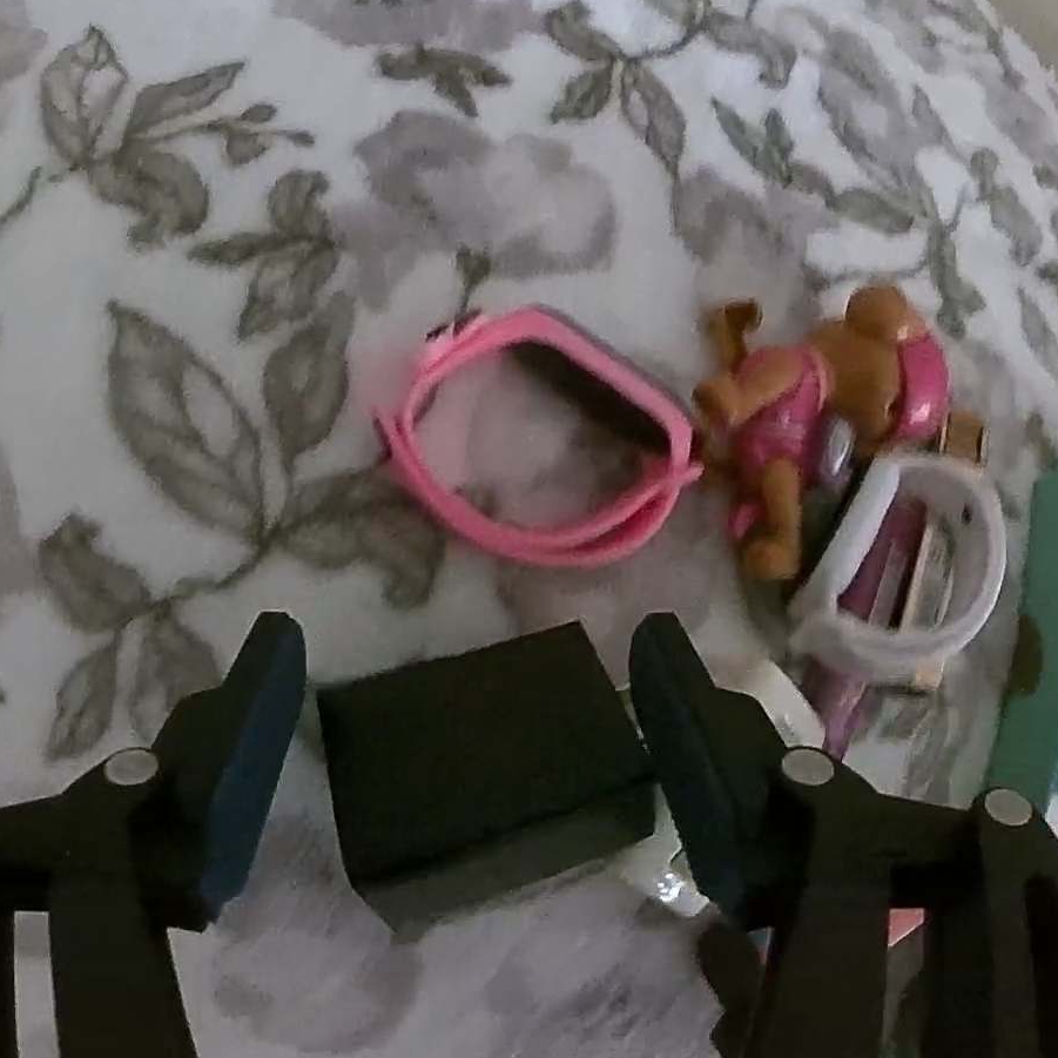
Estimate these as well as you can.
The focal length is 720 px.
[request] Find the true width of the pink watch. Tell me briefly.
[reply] Maybe 2.4in.
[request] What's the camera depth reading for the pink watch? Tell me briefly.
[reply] Its depth is about 5.9in.
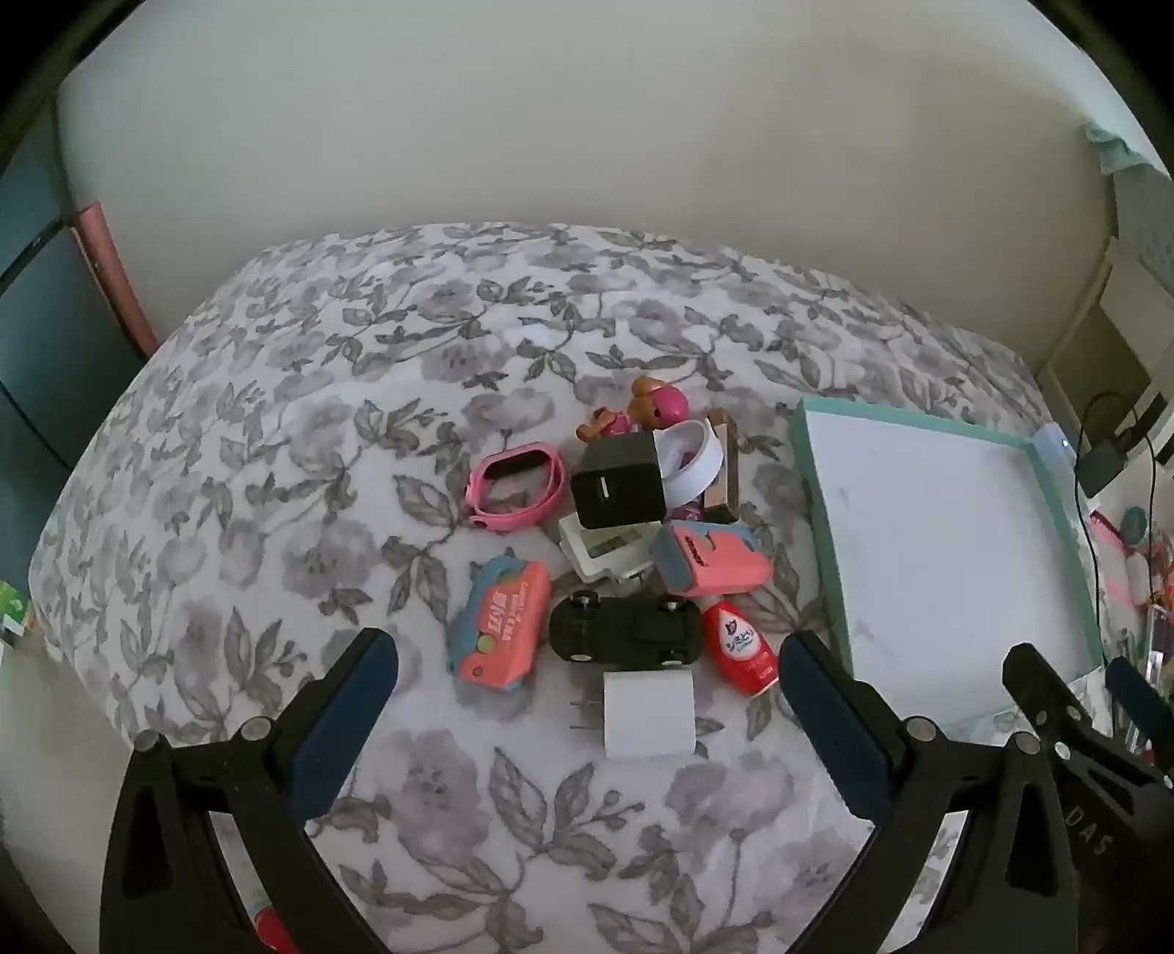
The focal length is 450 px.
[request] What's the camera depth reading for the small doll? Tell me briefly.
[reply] Its depth is about 11.0in.
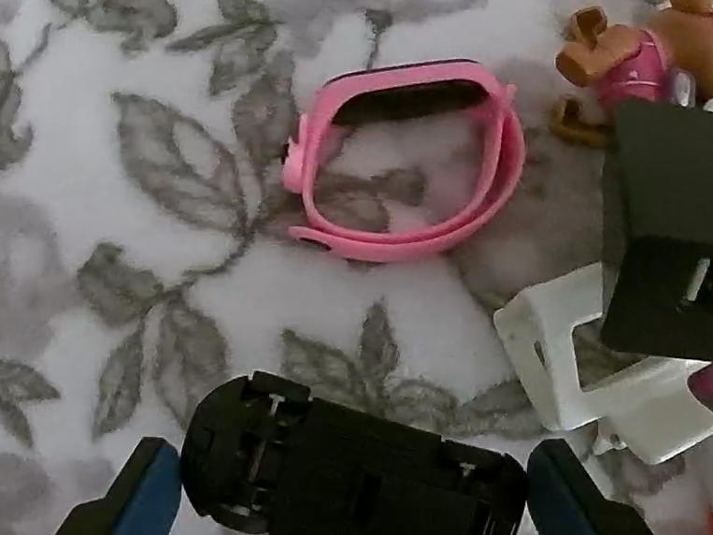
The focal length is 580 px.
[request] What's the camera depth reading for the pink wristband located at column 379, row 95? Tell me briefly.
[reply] Its depth is about 5.6in.
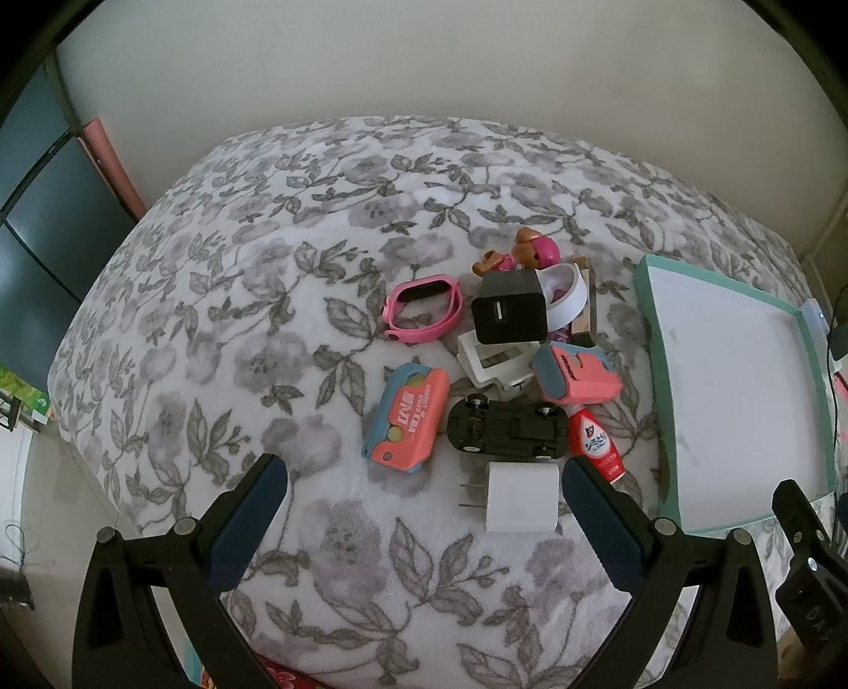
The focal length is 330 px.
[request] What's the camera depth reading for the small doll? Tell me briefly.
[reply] Its depth is about 9.3in.
